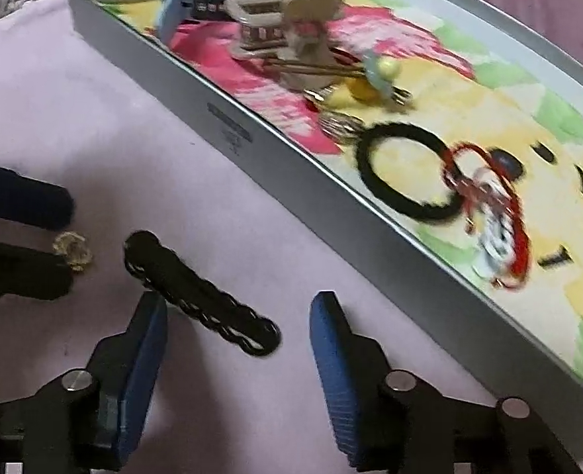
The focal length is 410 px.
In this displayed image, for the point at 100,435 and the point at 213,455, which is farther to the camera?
the point at 213,455

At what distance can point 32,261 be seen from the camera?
0.351ft

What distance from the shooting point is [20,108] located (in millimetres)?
175

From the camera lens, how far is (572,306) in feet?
0.477

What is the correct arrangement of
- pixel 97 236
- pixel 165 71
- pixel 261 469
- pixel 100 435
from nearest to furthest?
pixel 100 435 → pixel 261 469 → pixel 97 236 → pixel 165 71

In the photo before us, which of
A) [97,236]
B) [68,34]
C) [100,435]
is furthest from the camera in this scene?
[68,34]

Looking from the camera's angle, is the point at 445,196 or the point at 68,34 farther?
the point at 68,34

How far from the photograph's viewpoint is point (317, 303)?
0.121 metres

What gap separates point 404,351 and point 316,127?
0.105 m

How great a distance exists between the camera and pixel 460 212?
0.163m

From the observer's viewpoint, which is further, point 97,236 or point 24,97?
point 24,97

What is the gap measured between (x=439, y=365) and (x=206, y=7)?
0.680ft

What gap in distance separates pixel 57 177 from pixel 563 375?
0.204m

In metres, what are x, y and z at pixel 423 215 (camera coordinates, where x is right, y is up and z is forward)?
(0.053, 0.008, 0.158)

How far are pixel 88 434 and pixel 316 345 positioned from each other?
0.073 meters

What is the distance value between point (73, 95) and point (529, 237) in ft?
0.781

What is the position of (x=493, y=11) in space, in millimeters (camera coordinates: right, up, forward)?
(169, 172, 260)

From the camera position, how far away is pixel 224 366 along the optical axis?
0.406ft

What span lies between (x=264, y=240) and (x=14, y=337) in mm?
99

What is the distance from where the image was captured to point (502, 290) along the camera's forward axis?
0.476ft

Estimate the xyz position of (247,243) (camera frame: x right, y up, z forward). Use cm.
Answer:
(-1.6, -0.3, 15.0)

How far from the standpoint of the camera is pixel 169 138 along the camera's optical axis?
0.174 m

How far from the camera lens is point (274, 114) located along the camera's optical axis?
0.179 m
